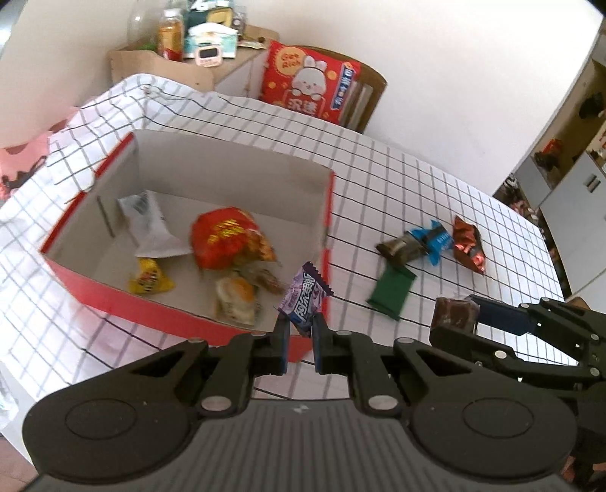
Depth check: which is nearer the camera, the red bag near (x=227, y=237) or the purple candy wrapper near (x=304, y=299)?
the purple candy wrapper
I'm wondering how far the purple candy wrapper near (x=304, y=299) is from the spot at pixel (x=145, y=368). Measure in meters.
0.091 meters or so.
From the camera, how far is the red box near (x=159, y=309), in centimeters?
It's about 20.7 centimeters away.
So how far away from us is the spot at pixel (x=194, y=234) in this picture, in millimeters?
It's roughly 319 millimeters from the lens.
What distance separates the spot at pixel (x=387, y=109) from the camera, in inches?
I'd estimate 42.7 inches.
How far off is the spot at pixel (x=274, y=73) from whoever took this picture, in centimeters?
90.6 centimeters.
